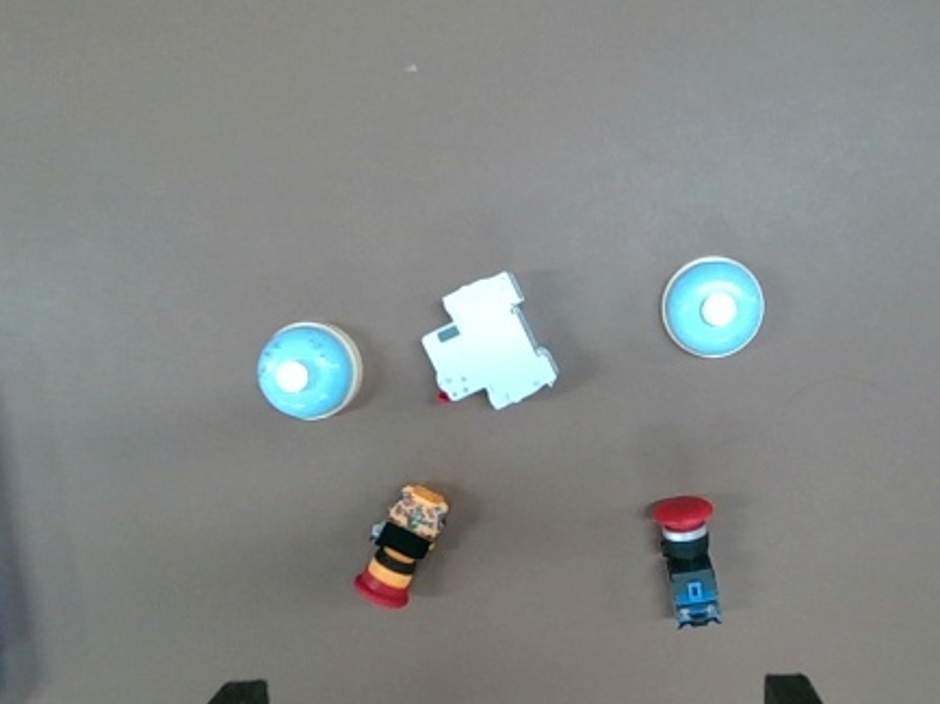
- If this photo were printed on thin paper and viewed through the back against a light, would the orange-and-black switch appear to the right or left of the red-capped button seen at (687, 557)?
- Right.
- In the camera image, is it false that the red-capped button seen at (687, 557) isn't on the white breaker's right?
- Yes.
